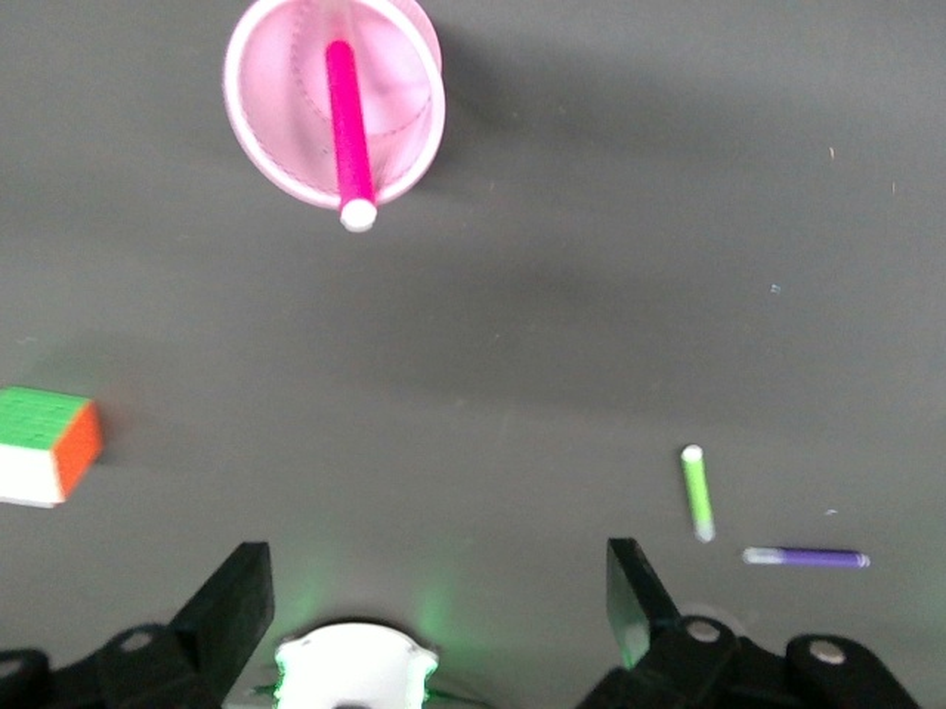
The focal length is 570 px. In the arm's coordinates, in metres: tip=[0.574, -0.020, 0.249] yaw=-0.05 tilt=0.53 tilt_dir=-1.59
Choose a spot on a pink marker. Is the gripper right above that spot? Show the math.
Pink marker: pixel (352, 166)
Going straight down, the gripper lands at: (451, 228)
Error right in the picture ~ -0.040 m
Error up in the picture ~ 0.072 m
Picture right, in the arm's axes = (cos(yaw), sin(yaw)) = (cos(-0.05), sin(-0.05)) = (0.999, -0.050)
Picture up, in the arm's axes = (-sin(yaw), cos(yaw)) = (0.050, 0.999)
Move = error right * picture right + error up * picture up = -0.040 * (0.999, -0.050) + 0.072 * (0.050, 0.999) = (-0.036, 0.074) m
Target = tip + move = (0.574, -0.020) + (-0.036, 0.074) = (0.538, 0.054) m
Distance to move = sqrt((-0.036)**2 + 0.074**2) = 0.082 m
Lined up (within 0.02 m)? 0.082 >= 0.02, so no
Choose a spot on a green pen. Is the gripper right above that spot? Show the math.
Green pen: pixel (691, 457)
Going straight down, the gripper lands at: (451, 228)
Error right in the picture ~ 0.199 m
Error up in the picture ~ -0.215 m
Picture right, in the arm's axes = (cos(yaw), sin(yaw)) = (cos(-0.05), sin(-0.05)) = (0.999, -0.050)
Picture up, in the arm's axes = (-sin(yaw), cos(yaw)) = (0.050, 0.999)
Move = error right * picture right + error up * picture up = 0.199 * (0.999, -0.050) + (-0.215) * (0.050, 0.999) = (0.188, -0.225) m
Target = tip + move = (0.574, -0.020) + (0.188, -0.225) = (0.762, -0.245) m
Distance to move = sqrt(0.188**2 + (-0.225)**2) = 0.293 m
Lined up (within 0.02 m)? 0.293 >= 0.02, so no
